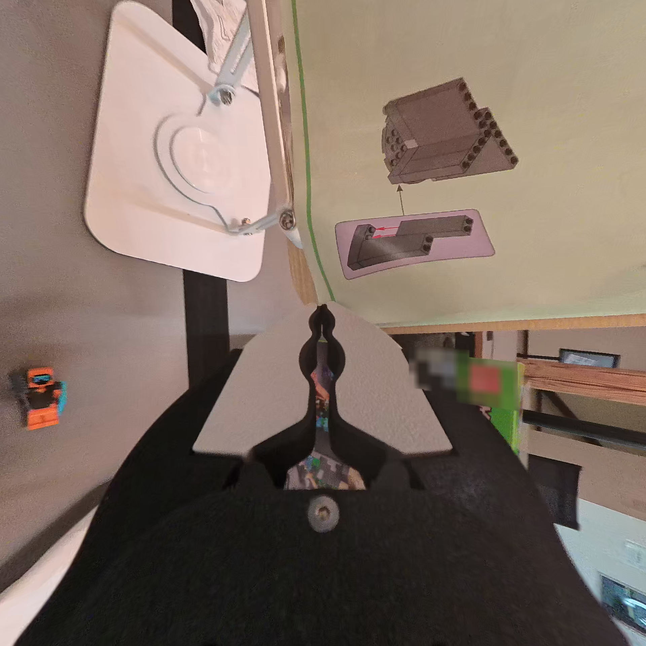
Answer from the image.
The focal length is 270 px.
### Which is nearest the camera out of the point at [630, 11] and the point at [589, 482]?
the point at [630, 11]

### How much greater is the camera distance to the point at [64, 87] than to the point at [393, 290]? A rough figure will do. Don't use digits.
six centimetres

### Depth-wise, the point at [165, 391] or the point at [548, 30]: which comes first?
the point at [548, 30]

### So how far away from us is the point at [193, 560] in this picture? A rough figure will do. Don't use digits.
four centimetres

